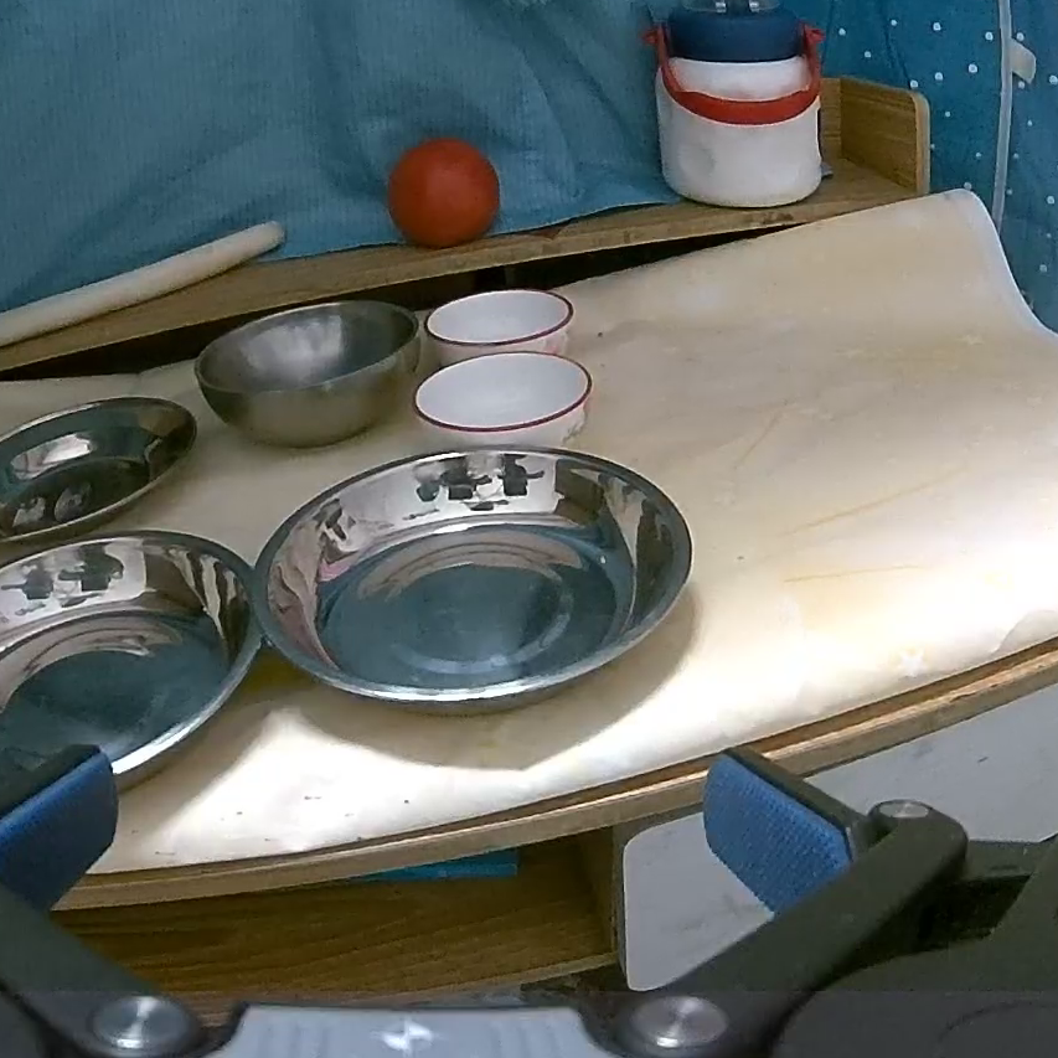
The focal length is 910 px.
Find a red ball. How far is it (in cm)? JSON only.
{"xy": [444, 195], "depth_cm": 55.0}
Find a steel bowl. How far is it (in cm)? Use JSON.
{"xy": [471, 581], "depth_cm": 37.1}
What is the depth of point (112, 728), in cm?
31.6
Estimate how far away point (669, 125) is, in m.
0.567
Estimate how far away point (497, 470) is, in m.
0.408
